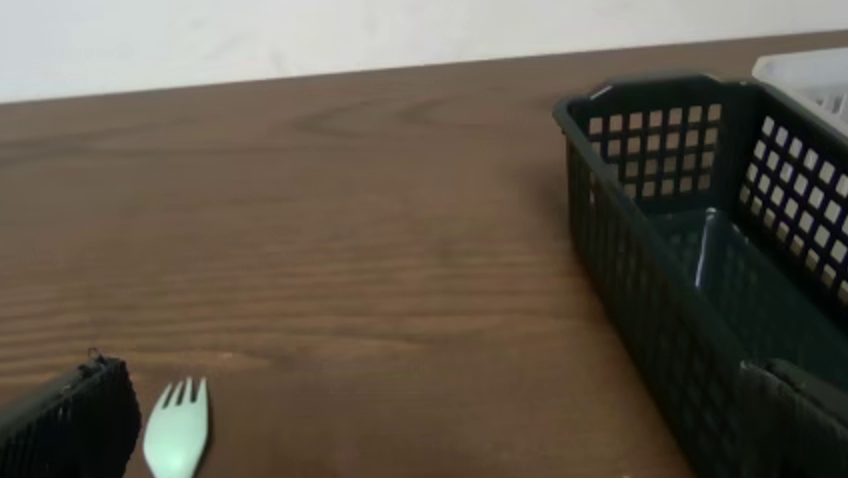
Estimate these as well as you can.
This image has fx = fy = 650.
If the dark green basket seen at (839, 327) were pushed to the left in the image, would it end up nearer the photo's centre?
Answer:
yes
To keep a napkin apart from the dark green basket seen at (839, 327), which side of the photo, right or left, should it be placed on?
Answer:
left
